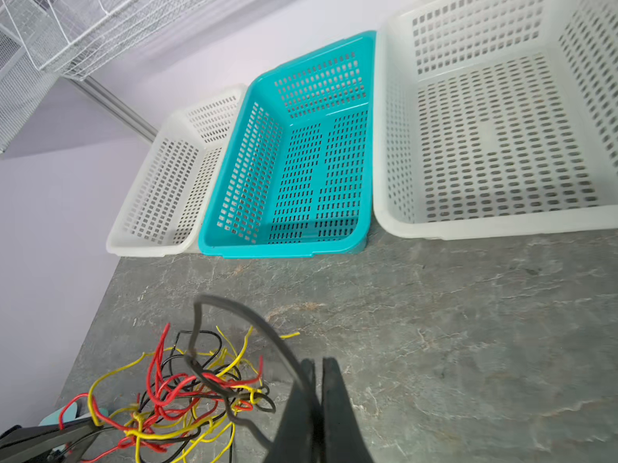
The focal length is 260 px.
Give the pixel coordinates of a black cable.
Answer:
(254, 321)

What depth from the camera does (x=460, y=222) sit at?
23.0 centimetres

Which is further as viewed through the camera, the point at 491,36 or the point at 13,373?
the point at 13,373

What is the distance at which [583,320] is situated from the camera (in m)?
0.25

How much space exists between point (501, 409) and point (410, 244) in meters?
0.18

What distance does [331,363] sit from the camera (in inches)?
3.53

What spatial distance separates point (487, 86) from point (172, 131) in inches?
25.82

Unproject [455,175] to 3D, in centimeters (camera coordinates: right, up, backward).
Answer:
(19.9, 7.2, -35.1)

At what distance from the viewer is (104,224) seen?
724mm

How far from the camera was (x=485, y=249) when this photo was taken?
1.011ft

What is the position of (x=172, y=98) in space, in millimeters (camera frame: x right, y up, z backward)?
(-359, 329, -698)

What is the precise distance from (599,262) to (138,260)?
0.81 meters

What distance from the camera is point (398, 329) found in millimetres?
321

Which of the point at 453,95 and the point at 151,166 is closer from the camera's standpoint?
the point at 453,95

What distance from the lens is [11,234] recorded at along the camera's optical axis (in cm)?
57.9

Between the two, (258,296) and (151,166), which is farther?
(151,166)

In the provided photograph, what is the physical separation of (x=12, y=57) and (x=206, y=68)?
1.042 ft

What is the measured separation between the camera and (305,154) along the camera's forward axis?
513mm
